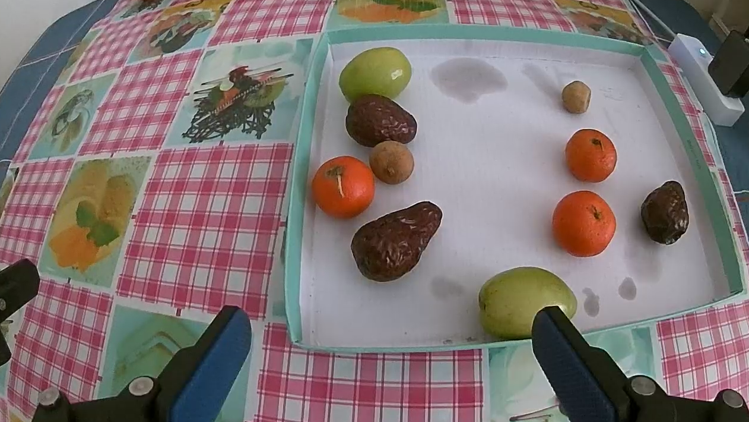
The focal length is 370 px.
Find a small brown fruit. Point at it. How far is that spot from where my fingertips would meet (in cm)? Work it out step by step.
Where the fingertips would meet: pixel (392, 309), depth ≈ 12.9 cm
Small brown fruit: pixel (391, 161), depth ≈ 20.3 cm
Ahead = object depth − fingertip depth = 20.3 − 12.9 = 7.4 cm
Right of the fingertips ≈ 0.0 cm
Down from the fingertips ≈ -6.3 cm
Distance = √(ahead² + right² + down²) = √(7.4² + 0.0² + (-6.3)²) = 9.7 cm
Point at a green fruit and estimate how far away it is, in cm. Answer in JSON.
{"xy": [527, 301], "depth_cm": 15.4}
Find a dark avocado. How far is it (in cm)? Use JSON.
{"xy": [380, 122], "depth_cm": 21.3}
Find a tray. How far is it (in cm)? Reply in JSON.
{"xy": [681, 139], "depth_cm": 21.4}
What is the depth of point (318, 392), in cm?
16.8
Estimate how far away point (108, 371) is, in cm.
16.5
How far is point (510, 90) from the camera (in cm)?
25.1
